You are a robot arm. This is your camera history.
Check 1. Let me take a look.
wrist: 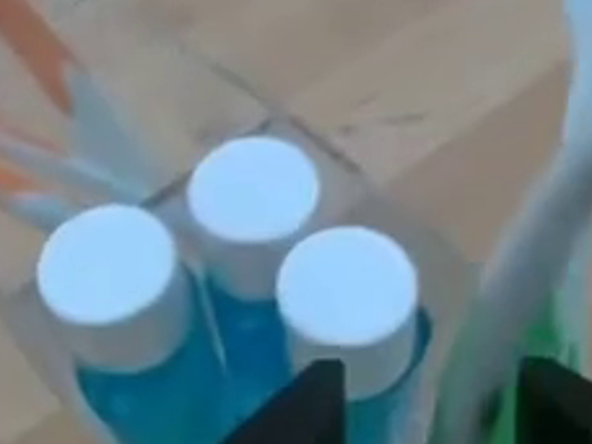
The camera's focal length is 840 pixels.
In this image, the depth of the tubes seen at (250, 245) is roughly 0.13 m.
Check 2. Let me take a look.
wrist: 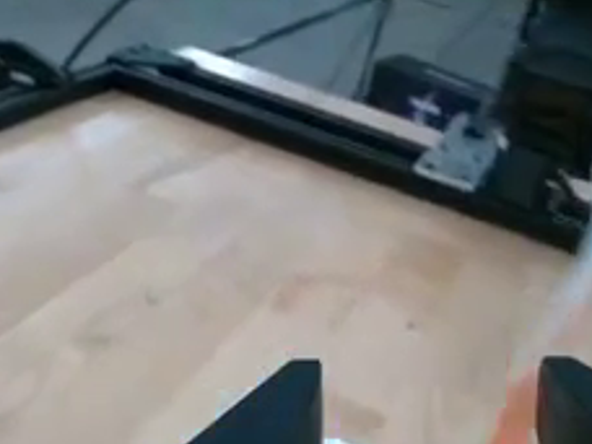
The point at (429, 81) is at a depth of 3.24 m.
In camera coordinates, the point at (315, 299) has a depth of 0.51 m.
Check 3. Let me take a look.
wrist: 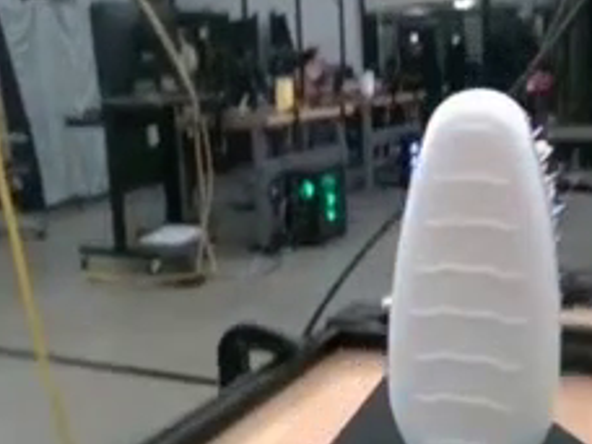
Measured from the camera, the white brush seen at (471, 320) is 0.08 m away.
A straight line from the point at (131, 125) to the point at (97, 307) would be 1.34 m long.
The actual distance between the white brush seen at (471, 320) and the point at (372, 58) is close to 5.76 m.
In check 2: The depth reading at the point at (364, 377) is 0.45 m.
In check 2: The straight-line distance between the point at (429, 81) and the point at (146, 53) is 2.57 m.
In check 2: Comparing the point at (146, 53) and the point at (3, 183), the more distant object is the point at (146, 53).
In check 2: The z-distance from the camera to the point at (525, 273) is 0.60 m.
